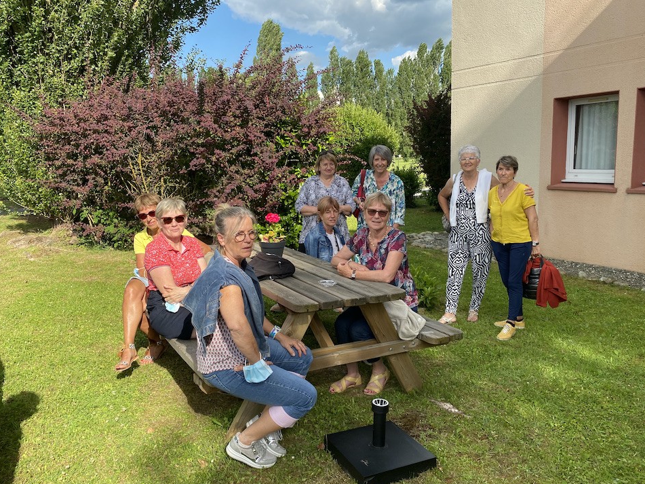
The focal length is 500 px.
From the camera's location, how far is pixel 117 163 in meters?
9.19

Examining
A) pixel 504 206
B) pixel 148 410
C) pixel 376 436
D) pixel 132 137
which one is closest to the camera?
pixel 376 436

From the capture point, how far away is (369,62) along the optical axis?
172 feet

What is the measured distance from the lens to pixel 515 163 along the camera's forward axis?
478 cm

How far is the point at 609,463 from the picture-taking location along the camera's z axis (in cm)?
291

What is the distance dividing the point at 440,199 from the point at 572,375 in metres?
2.18

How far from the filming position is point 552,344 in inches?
185

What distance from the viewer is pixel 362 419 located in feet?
11.3

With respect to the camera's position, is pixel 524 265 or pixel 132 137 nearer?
pixel 524 265

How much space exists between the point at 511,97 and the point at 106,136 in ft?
23.1

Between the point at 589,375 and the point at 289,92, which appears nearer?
the point at 589,375

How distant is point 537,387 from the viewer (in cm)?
385

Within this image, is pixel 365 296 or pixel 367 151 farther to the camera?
pixel 367 151

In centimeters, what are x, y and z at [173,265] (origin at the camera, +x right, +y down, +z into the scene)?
(-118, 19, 398)

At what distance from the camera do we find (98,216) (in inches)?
393

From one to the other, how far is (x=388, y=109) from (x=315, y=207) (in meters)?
48.9

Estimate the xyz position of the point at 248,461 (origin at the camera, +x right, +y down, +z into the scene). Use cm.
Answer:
(-43, 127, 293)

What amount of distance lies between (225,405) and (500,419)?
1.94 meters

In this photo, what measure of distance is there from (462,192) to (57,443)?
4.11 m

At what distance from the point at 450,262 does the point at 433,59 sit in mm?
48521

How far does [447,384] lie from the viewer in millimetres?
3955

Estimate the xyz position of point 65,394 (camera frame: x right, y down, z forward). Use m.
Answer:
(-1.99, 1.17, 3.88)

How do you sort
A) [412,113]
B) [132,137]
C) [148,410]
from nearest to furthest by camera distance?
[148,410] → [132,137] → [412,113]
